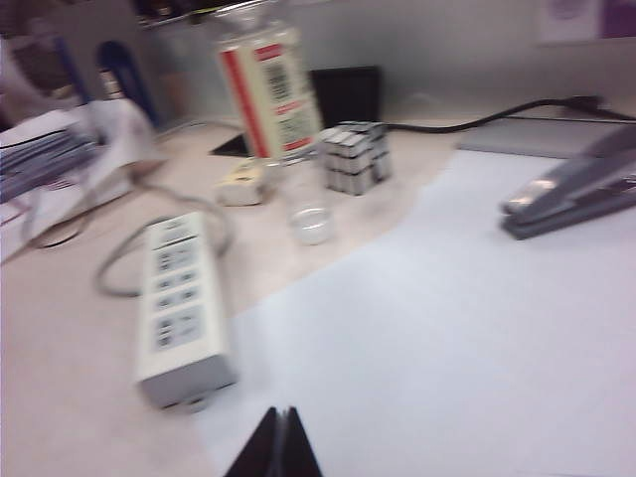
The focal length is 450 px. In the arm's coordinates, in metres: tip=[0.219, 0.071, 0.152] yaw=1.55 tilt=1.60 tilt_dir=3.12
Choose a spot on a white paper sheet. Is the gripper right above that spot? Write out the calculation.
White paper sheet: at (447, 329)
Where the gripper would land: below the image
Error right in the image: about 0.061 m
Error up in the image: about 0.162 m
Image right, in the arm's axes = (cos(yaw), sin(yaw)) = (cos(1.55), sin(1.55)) = (0.021, 1.000)
Image up, in the arm's axes = (-sin(yaw), cos(yaw)) = (-1.000, 0.021)
Move = error right * image right + error up * image up = 0.061 * (0.021, 1.000) + 0.162 * (-1.000, 0.021) = (-0.161, 0.064) m
Goal = tip + move = (0.219, 0.071) + (-0.161, 0.064) = (0.058, 0.135) m
Length of the move = sqrt((-0.161)^2 + 0.064^2) = 0.173 m
Lined up (within 0.02 m)? 0.173 >= 0.02, so no
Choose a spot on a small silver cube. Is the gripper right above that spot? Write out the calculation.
Small silver cube: at (357, 155)
Where the gripper would land: below the image
Error right in the image: about 0.019 m
Error up in the image: about 0.376 m
Image right, in the arm's axes = (cos(yaw), sin(yaw)) = (cos(1.55), sin(1.55)) = (0.021, 1.000)
Image up, in the arm's axes = (-sin(yaw), cos(yaw)) = (-1.000, 0.021)
Move = error right * image right + error up * image up = 0.019 * (0.021, 1.000) + 0.376 * (-1.000, 0.021) = (-0.376, 0.027) m
Goal = tip + move = (0.219, 0.071) + (-0.376, 0.027) = (-0.157, 0.098) m
Length of the move = sqrt((-0.376)^2 + 0.027^2) = 0.377 m
Lined up (within 0.02 m)? 0.377 >= 0.02, so no
